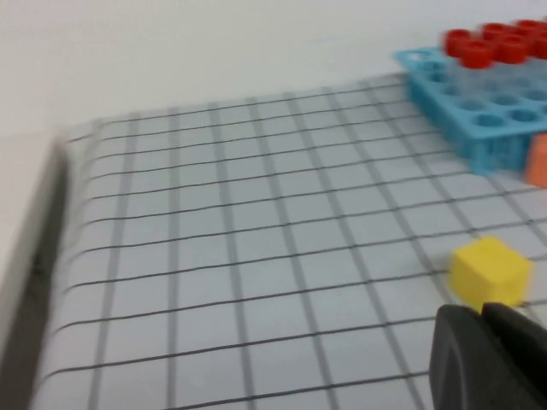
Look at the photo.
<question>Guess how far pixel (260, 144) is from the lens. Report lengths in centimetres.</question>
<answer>Approx. 56 cm</answer>
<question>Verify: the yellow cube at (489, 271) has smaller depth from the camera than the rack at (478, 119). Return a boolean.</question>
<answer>True</answer>
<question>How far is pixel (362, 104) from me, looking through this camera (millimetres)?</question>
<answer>Approx. 620 mm</answer>
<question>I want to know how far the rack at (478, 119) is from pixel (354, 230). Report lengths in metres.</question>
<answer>Approx. 0.16 m</answer>
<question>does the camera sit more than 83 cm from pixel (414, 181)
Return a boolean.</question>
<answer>False</answer>
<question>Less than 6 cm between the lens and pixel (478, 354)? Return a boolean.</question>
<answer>False</answer>
